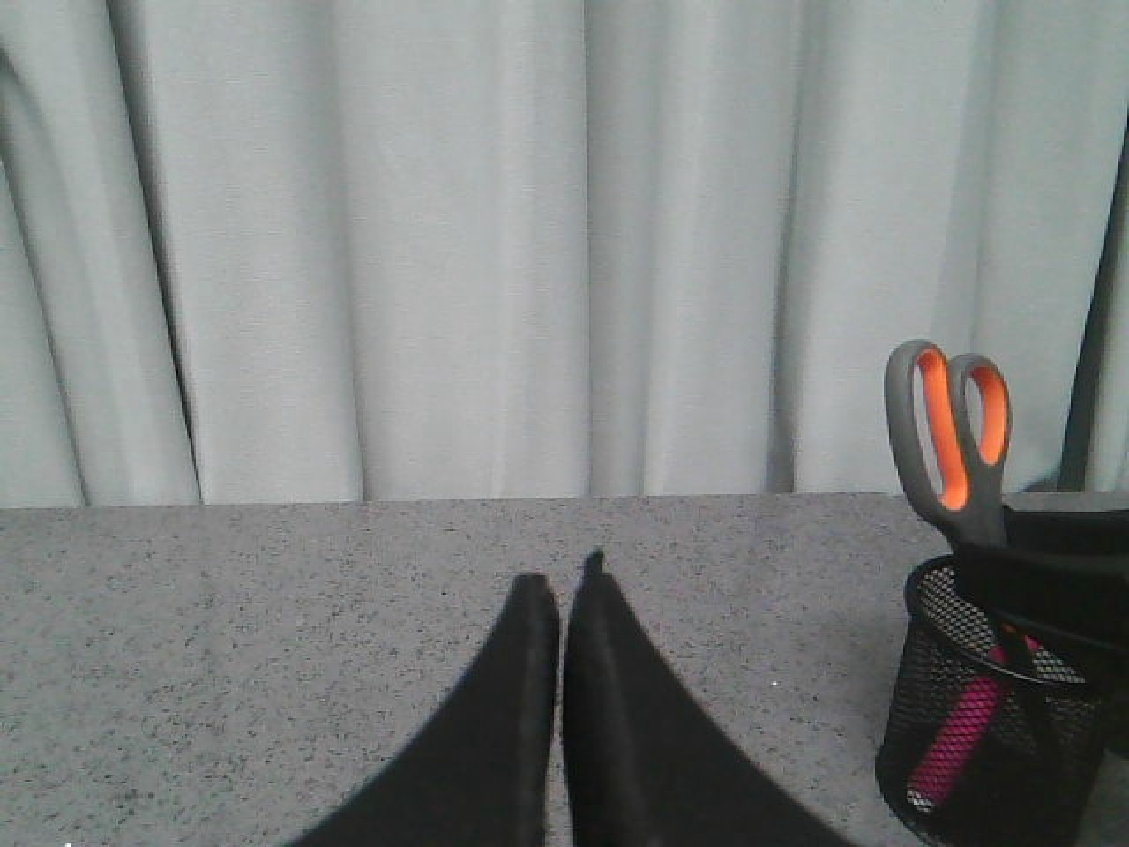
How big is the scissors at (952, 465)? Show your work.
Actual size ≈ 7.2 cm
Edge pixels: (944, 357), (958, 545)
Size in the image = sqrt((958 - 944)^2 + (545 - 357)^2) = 189 px
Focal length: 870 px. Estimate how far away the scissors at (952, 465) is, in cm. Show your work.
Distance = focal length * actual size / size in the image = 870 * 7.2 / 189 = 33.1 cm
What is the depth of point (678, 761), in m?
0.071
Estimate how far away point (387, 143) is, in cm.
54.6
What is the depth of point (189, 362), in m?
0.553
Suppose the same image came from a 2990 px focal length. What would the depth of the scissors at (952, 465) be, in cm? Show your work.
Distance = focal length * actual size / size in the image = 2990 * 7.2 / 189 = 113.9 cm
